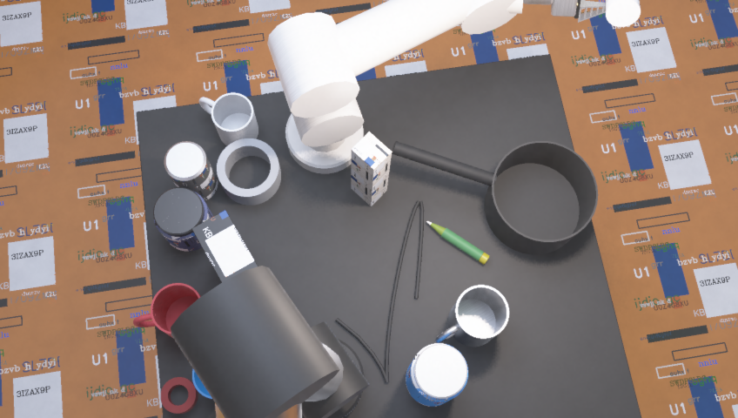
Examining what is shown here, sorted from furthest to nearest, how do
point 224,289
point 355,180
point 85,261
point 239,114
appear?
point 85,261
point 239,114
point 355,180
point 224,289

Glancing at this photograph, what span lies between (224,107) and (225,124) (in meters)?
0.041

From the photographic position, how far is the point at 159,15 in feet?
7.630

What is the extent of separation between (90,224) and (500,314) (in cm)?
128.9

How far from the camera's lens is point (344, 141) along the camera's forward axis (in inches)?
54.02

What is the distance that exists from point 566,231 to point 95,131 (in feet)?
4.599

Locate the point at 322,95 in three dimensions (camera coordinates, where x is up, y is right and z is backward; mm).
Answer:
(156, -64, -1109)

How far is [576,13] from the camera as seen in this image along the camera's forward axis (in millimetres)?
1288

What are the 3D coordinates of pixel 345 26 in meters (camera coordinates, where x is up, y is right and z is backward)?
(0.257, -0.033, -1.142)

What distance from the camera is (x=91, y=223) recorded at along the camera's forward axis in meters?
2.144

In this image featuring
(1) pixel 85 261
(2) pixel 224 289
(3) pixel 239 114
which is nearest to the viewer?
(2) pixel 224 289

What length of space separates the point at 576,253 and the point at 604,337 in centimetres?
14.4

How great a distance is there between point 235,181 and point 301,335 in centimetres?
73.8

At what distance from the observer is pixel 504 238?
1.336 metres

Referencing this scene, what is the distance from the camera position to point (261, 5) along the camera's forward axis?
7.681 feet

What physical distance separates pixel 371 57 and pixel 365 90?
0.947ft

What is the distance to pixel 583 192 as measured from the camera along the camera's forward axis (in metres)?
1.351

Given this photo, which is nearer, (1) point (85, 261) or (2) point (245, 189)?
(2) point (245, 189)

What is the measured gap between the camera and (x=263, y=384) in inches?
25.63

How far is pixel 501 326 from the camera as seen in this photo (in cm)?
124.0

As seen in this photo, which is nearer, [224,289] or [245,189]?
[224,289]

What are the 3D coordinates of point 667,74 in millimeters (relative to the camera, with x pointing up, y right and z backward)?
(383, 851, -2303)
